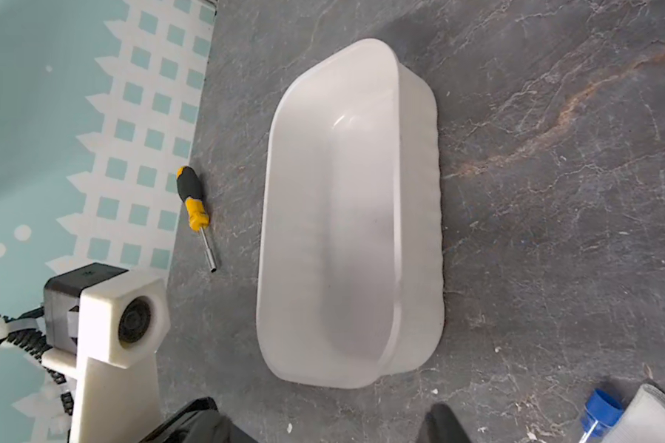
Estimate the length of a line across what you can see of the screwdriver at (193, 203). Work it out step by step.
Physical size ≈ 16.0 cm
Edge pixels: (184, 165), (211, 272)
Size in pixels = √((211 - 184)² + (272 - 165)²) = 110 px
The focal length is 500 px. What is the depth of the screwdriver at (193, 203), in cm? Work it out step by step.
Distance from the camera = focal length × physical size / size in pixels = 500 × 16.0 / 110 = 72.7 cm
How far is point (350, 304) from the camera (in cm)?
43.6
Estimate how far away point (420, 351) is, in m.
0.34
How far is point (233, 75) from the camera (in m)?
0.74
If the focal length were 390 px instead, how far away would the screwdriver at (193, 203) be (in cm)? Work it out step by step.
Distance from the camera = focal length × physical size / size in pixels = 390 × 16.0 / 110 = 56.7 cm
